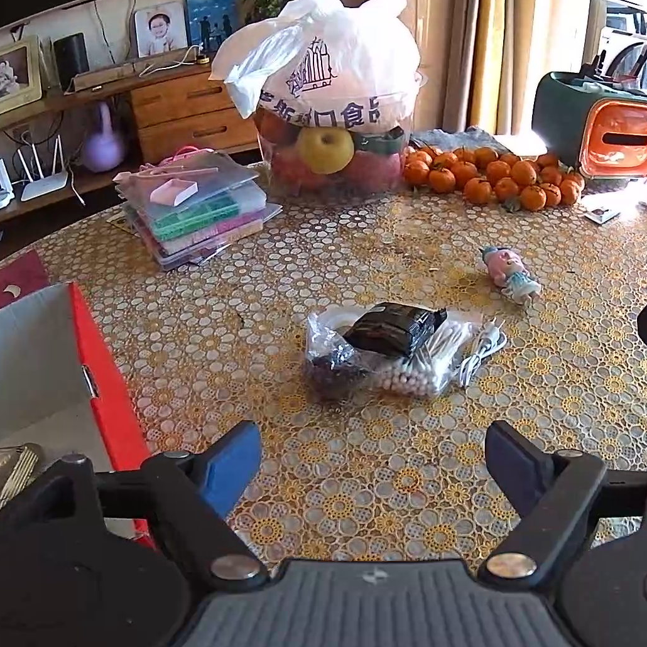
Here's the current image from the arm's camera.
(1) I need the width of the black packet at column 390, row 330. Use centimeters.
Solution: Probably around 5.9 cm.
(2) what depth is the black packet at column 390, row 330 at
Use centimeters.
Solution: 33.8 cm or so.
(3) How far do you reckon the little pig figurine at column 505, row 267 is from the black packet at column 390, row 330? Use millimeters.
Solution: Close to 155 mm.
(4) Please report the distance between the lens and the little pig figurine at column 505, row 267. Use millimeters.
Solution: 430 mm.
